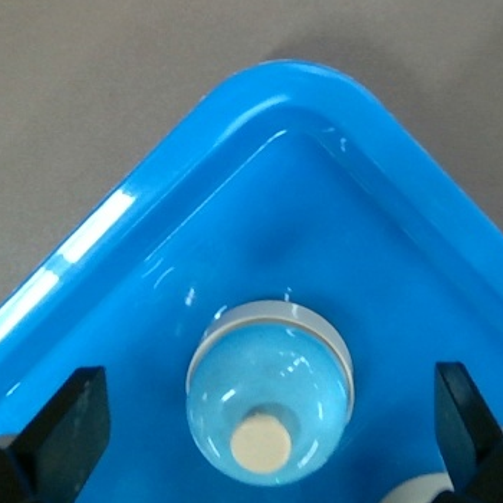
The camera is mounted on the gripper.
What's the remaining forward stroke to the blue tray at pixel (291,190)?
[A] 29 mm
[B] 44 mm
[B] 44 mm

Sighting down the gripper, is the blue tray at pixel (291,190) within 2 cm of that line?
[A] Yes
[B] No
[B] No

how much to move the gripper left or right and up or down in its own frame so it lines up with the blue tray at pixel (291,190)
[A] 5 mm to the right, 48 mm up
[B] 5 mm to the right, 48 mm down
[A] 5 mm to the right, 48 mm up

